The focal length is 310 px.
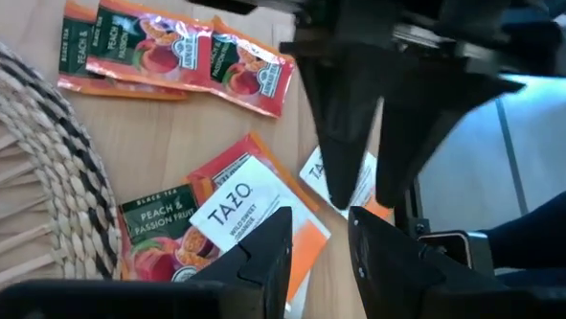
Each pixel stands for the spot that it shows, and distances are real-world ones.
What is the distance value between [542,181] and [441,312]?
236.5 cm

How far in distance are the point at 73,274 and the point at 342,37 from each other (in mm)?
171

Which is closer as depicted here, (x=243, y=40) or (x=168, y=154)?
(x=168, y=154)

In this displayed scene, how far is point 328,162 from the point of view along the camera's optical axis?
0.15 m

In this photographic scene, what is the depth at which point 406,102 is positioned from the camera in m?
0.16

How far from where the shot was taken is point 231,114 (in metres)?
0.23

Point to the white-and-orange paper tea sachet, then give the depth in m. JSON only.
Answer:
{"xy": [252, 207], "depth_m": 0.202}

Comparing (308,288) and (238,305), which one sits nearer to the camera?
(238,305)

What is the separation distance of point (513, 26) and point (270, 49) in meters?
0.17

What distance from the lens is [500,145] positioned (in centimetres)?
179.7

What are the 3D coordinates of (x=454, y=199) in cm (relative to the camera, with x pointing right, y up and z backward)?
(82.7, -19.5, -148.2)

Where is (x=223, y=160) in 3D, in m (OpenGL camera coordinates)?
(-0.041, -0.001, -0.215)

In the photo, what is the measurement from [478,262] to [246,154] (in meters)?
0.18

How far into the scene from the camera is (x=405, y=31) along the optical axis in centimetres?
12.6

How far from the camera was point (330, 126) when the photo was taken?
0.460 ft

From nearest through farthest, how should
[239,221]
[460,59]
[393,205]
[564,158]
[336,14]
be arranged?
[336,14] < [460,59] < [393,205] < [239,221] < [564,158]

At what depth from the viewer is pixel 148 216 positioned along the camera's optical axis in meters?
0.18

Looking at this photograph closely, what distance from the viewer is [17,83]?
0.18 metres
